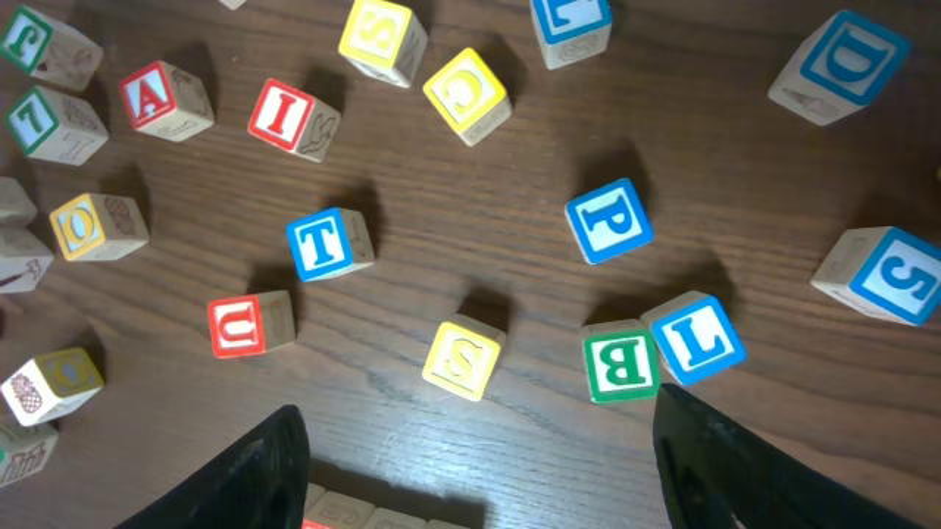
Query: If we keep only the pixel columns to the left of the yellow cube located at (468, 340)'s center, is the red-framed cube located at (296, 122)'s center kept?
Result: yes
Query: If the gripper's shell got scuffed by the red-framed cube located at (296, 122), which side, left or right in the camera's view, would the scuff least likely be on?
Result: right
Query: Were the photo printed and hung upside down on a wall, which of the yellow cube located at (468, 340) or the red-framed cube located at (296, 122) would be seen nearer the floor?
Result: the red-framed cube
Query: In a NumPy image array indexed as img[row, col] with row 0 at the top, is the row index of the red-framed cube located at (296, 122) smaller than that of the yellow cube located at (468, 340)?
Result: yes
